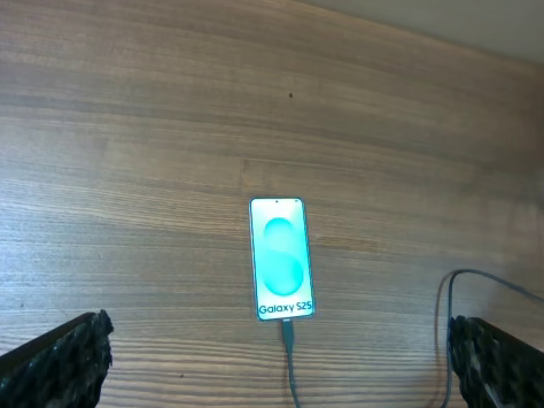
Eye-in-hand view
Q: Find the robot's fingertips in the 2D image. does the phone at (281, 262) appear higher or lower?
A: higher
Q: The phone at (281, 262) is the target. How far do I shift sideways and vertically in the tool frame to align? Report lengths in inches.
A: left by 0.2 in / down by 7.5 in
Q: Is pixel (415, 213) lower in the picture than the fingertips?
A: no
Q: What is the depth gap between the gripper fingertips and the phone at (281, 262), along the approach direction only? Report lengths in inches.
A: 11.9 in
